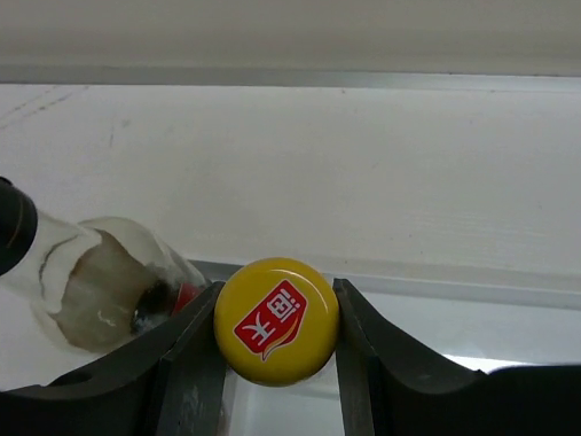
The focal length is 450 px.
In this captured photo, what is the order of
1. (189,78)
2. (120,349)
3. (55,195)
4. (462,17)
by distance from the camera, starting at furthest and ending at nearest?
(189,78), (55,195), (462,17), (120,349)

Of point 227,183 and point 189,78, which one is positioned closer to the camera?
point 227,183

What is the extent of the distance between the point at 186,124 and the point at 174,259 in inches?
9.95

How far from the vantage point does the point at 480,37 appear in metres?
0.39

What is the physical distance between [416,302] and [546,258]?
0.10 metres

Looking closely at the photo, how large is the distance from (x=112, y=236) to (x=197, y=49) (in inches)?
12.77

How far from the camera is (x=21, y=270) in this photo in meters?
0.14

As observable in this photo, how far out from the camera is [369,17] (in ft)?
1.27

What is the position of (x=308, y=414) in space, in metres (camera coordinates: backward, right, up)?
(-0.315, 0.013, -0.140)

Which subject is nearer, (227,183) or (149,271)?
(149,271)

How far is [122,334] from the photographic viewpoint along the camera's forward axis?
0.616ft

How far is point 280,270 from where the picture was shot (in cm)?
11.7

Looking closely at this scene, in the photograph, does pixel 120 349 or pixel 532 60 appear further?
pixel 532 60

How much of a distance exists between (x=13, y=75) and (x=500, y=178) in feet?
1.69

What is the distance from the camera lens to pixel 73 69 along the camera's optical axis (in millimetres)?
491

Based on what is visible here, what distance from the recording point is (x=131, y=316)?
0.19 meters

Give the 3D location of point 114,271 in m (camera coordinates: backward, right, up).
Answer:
(-0.179, -0.070, -0.021)

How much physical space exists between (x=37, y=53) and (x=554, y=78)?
1.733ft

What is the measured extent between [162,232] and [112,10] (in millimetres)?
213

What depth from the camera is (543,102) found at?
39.0 centimetres

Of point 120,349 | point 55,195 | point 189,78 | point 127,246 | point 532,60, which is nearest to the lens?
point 120,349

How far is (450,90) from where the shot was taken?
409mm

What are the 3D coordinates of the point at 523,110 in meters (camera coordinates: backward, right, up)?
(-0.390, 0.203, 0.093)
